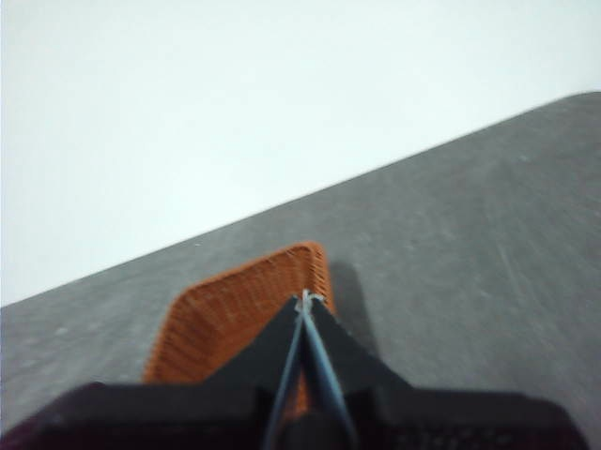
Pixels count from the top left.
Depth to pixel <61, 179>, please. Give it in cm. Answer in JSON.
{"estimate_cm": 77.0}
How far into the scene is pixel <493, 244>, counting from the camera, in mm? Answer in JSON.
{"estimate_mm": 465}
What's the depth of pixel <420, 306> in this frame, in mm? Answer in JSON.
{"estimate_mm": 427}
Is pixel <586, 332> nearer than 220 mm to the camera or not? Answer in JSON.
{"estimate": false}
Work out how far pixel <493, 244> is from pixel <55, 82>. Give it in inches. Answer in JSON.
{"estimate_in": 27.5}
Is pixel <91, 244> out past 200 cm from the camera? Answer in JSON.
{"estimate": false}
